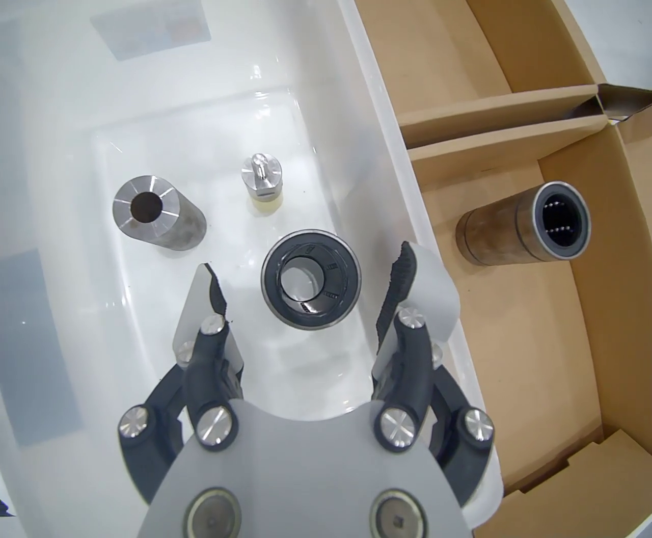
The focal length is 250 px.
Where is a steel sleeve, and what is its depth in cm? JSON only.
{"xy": [159, 218], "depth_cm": 13.6}
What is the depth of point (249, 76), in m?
0.202
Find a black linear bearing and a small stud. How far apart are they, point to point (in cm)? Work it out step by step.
Black linear bearing: at (284, 300), depth ≈ 12.3 cm
Small stud: at (261, 177), depth ≈ 14.9 cm
Difference in the image plane ≈ 7.3 cm
Depth difference = 14.9 - 12.3 = 2.6 cm
Straight-line distance = sqrt(difference in the image plane^2 + depth difference^2) = sqrt(7.3^2 + 2.6^2) = 7.7 cm
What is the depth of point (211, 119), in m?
0.198
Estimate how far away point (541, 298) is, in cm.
22.0
